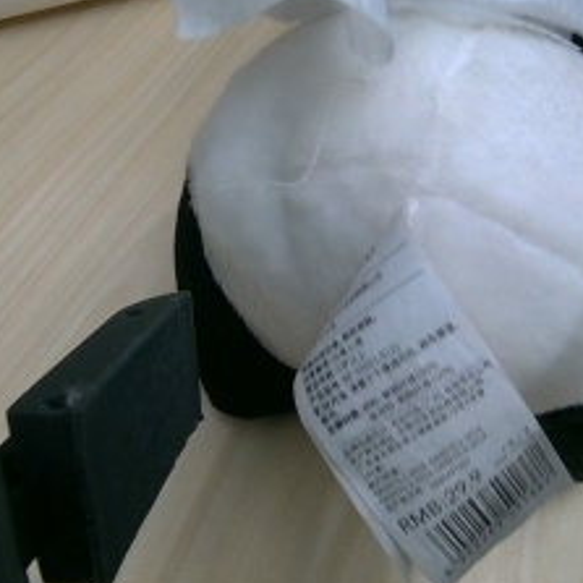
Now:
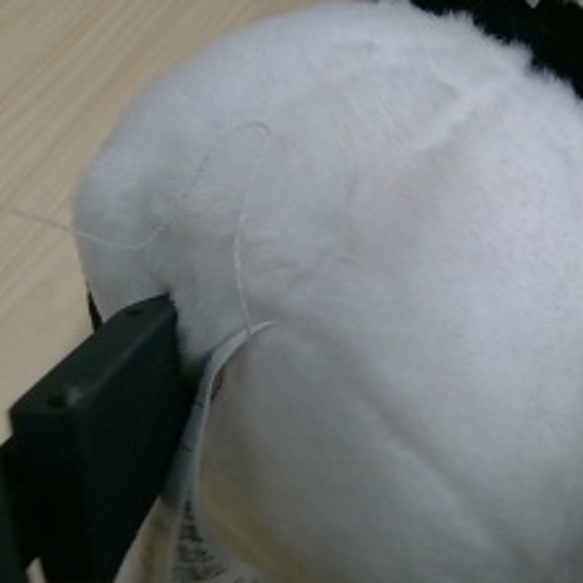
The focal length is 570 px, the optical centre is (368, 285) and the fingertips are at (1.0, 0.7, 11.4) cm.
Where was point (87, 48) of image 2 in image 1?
[144, 94]
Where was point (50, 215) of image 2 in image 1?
[122, 232]
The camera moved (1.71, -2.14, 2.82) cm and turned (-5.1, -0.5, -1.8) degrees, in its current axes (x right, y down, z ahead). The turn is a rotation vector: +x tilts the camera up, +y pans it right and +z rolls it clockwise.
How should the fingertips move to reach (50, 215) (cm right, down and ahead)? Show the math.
Same point in image 1: (122, 232)
Lens distortion: small
Corrected for the turn = (122, 232) rotated by (5.1, 0.5, 1.8) degrees = (127, 173)
Disparity in x = 127 - 50 = 77 px
Pixels from centre = 127 - 368 = -241 px
Depth = (focal length * move right - pixels from centre * move ahead) / disparity = (570 * 1.71 - (-241) * 2.82) / 77 = (974.7 - (-679.62)) / 77 = 1654.32 / 77 = 21.5 cm
Right of the camera: about -12.1 cm
Down from the camera: about -2.7 cm
From the fingertips = (right, down, depth) - fingertips = (-12.1, -2.7, 21.5) - (1.0, 0.7, 11.4) = (-13.1, -3.4, 10.1) cm
Is that point where the fingertips would close? no
